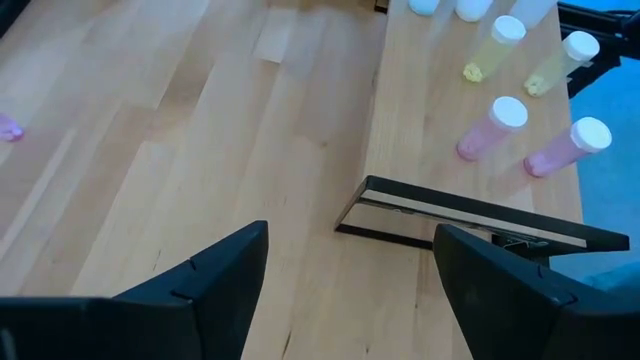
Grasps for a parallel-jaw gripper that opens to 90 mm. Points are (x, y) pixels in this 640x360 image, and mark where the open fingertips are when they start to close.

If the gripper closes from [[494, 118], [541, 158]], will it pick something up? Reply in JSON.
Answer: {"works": false, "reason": "finger_hits_object"}

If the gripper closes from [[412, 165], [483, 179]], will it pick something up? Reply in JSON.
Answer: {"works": false, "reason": "misses"}

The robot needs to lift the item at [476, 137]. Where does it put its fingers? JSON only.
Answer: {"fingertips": [[465, 112], [510, 153]]}

